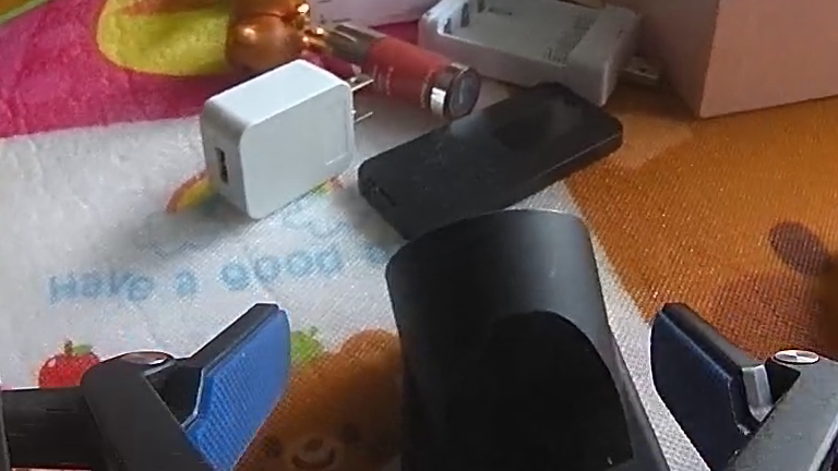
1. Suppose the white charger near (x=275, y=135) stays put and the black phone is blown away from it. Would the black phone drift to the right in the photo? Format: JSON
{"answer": "yes"}
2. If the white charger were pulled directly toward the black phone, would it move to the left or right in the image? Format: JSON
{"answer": "right"}
